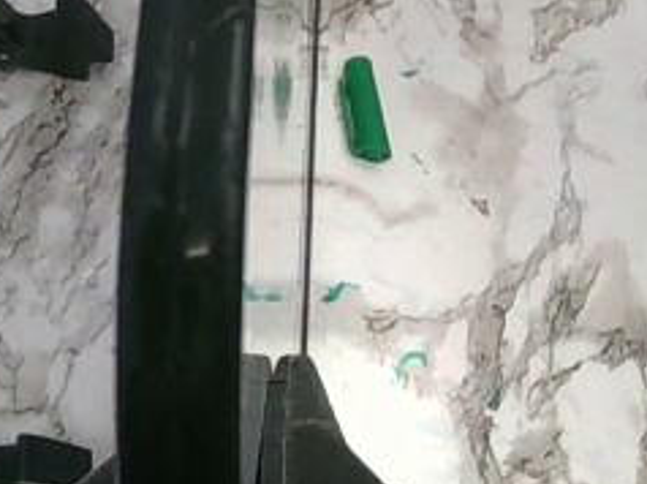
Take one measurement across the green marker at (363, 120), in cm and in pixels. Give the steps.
Real span ~ 4.1 cm
Opposite edges: (352, 61), (372, 163)
Apparent span = sqrt((372 - 352)**2 + (163 - 61)**2) = 104 px
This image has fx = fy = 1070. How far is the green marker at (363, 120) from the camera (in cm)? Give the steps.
Distance = focal length * real span / apparent span = 1070 * 4.1 / 104 = 42.2 cm
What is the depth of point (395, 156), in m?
0.407
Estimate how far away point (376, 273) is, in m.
0.384
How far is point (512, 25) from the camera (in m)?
0.456
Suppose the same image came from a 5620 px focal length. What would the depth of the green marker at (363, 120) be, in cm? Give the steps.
Distance = focal length * real span / apparent span = 5620 * 4.1 / 104 = 221.6 cm
